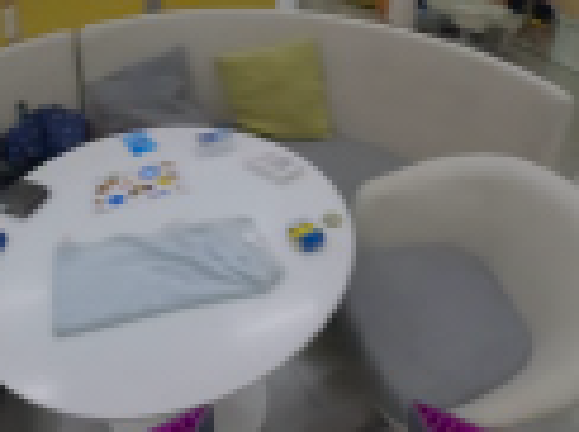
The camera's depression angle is 37 deg.
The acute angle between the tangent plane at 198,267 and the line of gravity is 84 deg.
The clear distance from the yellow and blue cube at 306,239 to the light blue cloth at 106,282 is 5 centimeters.
